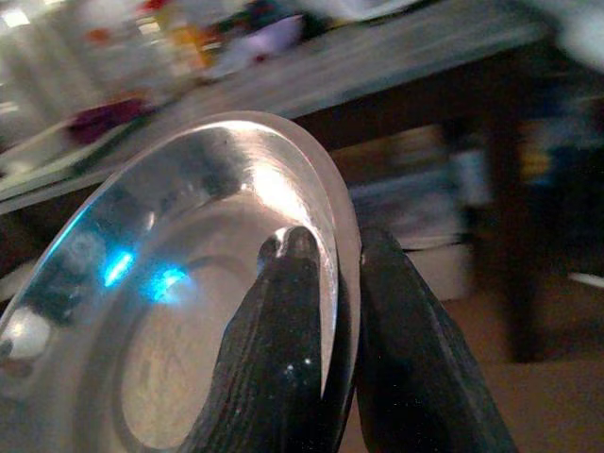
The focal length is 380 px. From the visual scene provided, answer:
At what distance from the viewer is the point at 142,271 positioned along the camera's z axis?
18.2cm

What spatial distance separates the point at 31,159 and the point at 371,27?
80.8cm

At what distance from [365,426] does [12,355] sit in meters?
0.162

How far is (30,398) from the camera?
15.3cm

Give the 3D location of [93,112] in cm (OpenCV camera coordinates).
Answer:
(-48.1, -25.4, 87.1)

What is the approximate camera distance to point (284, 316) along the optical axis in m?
0.064

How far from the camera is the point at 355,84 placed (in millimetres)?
549

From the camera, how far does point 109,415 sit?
15.1cm

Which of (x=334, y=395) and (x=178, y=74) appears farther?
(x=178, y=74)

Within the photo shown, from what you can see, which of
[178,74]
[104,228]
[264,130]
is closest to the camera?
[264,130]

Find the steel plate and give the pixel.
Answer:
(179,312)

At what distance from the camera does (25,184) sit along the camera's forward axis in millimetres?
802

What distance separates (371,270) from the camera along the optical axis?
0.239ft

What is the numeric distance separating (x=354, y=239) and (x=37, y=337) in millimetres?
159

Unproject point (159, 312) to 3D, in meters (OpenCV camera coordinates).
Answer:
(-0.063, 0.040, 0.169)

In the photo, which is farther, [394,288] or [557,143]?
[557,143]

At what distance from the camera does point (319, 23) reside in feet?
3.230
